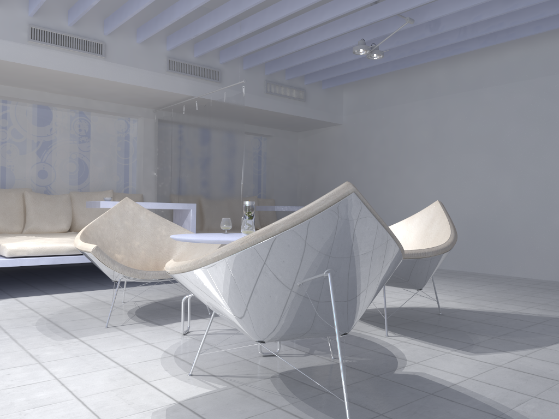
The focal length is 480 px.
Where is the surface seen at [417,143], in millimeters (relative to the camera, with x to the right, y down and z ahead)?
(1788, -850, 6256)

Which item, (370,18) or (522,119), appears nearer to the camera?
(370,18)

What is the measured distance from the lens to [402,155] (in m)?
6.44

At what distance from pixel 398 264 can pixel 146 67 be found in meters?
4.29

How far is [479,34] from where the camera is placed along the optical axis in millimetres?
4807

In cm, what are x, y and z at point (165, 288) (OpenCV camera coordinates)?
(-97, 68, 415)

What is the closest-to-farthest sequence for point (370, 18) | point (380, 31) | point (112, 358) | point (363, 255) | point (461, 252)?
1. point (363, 255)
2. point (112, 358)
3. point (370, 18)
4. point (380, 31)
5. point (461, 252)

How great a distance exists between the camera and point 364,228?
153 cm

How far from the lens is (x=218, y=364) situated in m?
2.10

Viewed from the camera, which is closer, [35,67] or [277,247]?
[277,247]

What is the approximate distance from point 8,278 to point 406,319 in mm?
3716

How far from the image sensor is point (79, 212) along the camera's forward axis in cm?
564

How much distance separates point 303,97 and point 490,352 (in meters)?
4.96

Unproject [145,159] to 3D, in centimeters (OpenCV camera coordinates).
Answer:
(-174, -66, 630)

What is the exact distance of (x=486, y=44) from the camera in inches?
201

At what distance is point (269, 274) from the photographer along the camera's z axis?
5.02ft

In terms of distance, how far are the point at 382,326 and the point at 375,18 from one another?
296 centimetres

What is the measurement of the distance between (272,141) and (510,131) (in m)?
3.59

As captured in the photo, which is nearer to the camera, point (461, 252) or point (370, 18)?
point (370, 18)

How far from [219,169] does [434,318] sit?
9.34 feet

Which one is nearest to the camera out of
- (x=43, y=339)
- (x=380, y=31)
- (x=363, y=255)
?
(x=363, y=255)

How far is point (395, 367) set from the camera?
6.83 feet

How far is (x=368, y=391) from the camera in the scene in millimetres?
1801
